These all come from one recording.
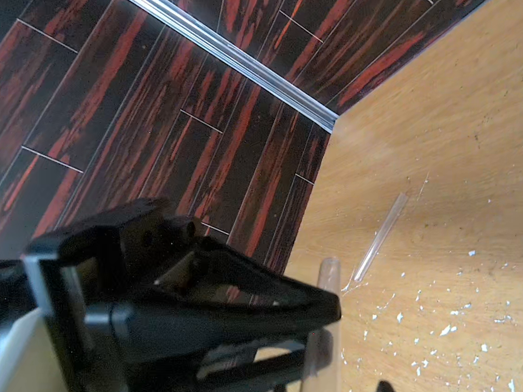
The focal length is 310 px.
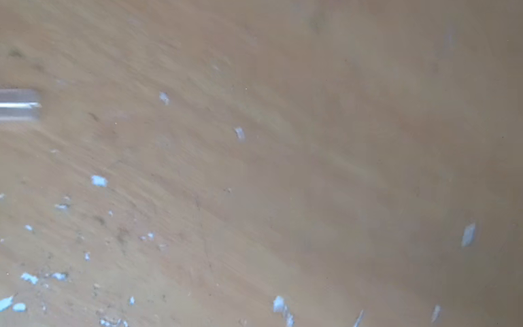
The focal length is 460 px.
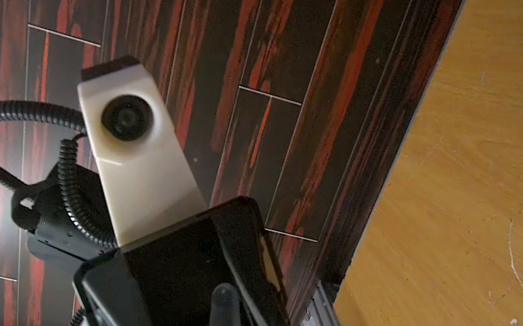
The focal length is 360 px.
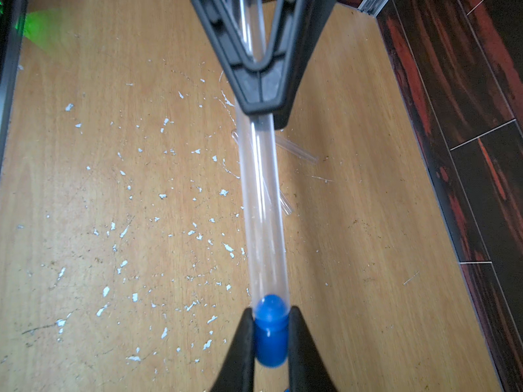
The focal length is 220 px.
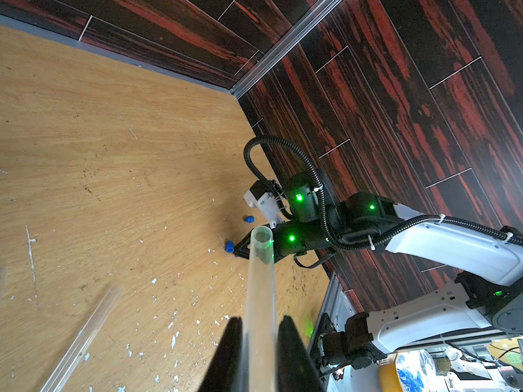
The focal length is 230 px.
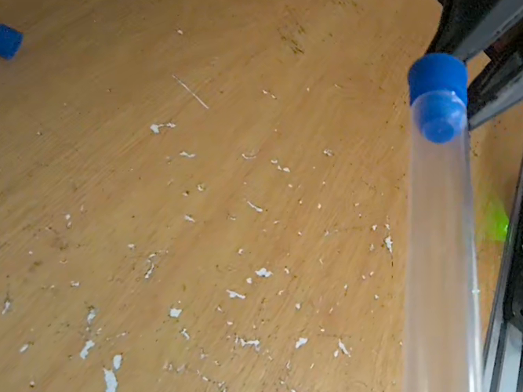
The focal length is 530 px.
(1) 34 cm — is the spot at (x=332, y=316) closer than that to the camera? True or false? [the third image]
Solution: False
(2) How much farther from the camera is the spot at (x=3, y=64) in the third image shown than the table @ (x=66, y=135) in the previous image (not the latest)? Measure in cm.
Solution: 25.6 cm
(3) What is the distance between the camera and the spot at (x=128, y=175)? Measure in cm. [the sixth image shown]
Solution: About 36.4 cm
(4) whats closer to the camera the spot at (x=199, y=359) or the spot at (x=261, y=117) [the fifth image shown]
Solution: The spot at (x=199, y=359)
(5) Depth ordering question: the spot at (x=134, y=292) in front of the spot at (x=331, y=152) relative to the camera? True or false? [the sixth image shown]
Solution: True
